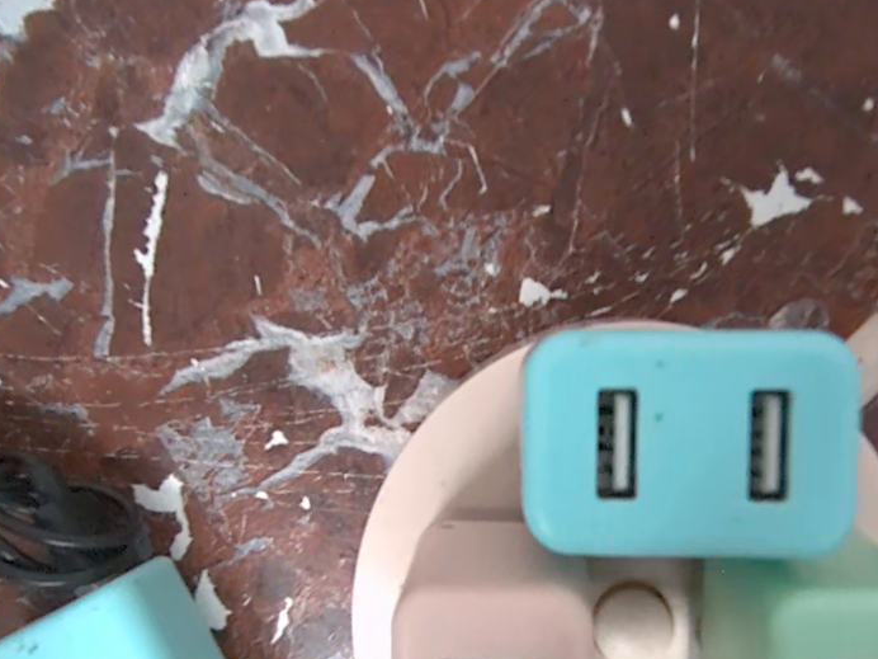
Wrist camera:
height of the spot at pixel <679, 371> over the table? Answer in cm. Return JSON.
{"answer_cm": 7.4}

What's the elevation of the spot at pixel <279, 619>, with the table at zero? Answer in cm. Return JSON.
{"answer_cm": 0.0}

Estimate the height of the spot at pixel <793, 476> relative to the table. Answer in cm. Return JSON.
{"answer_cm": 7.4}

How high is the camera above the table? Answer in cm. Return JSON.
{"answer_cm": 17.8}

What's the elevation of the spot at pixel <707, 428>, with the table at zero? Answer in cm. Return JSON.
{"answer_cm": 7.4}

